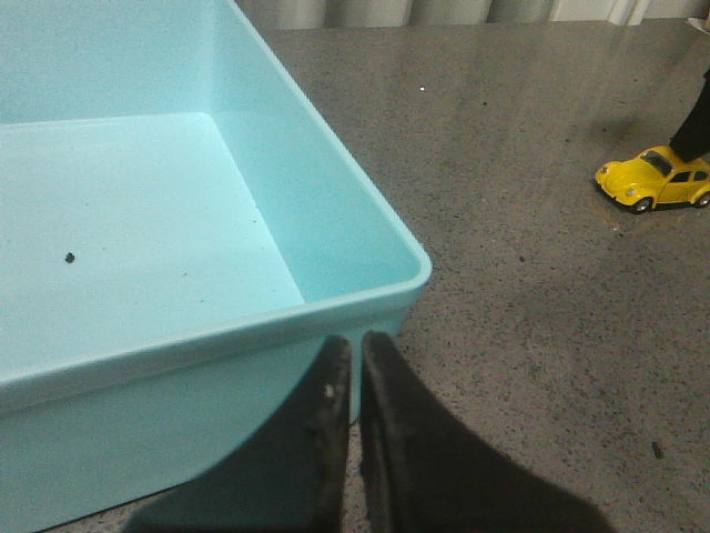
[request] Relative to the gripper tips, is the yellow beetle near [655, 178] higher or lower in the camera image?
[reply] Higher.
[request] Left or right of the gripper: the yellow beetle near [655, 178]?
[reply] Right.
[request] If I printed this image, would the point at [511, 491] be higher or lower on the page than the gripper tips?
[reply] Lower.
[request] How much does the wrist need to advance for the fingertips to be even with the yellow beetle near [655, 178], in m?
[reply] Approx. 0.317 m.
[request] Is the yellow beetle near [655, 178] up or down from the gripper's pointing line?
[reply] Down.
